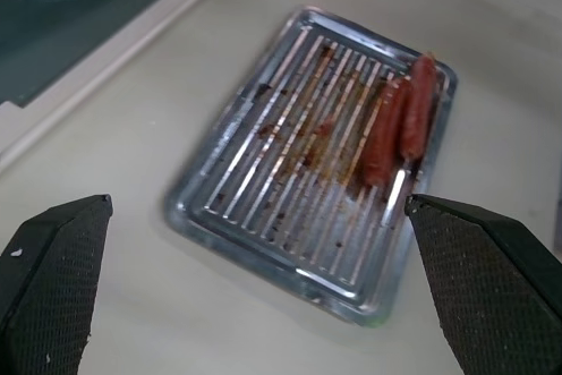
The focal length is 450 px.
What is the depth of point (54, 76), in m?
0.266
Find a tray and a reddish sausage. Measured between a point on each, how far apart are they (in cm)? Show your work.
Tray: pixel (270, 194), depth ≈ 26.9 cm
Reddish sausage: pixel (381, 151), depth ≈ 28.5 cm
Difference across the image ≈ 7.7 cm
Depth difference = 28.5 - 26.9 = 1.6 cm
Straight-line distance = sqrt(difference across the image^2 + depth difference^2) = sqrt(7.7^2 + 1.6^2) = 7.9 cm
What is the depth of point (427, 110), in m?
0.305
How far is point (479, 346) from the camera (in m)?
0.075
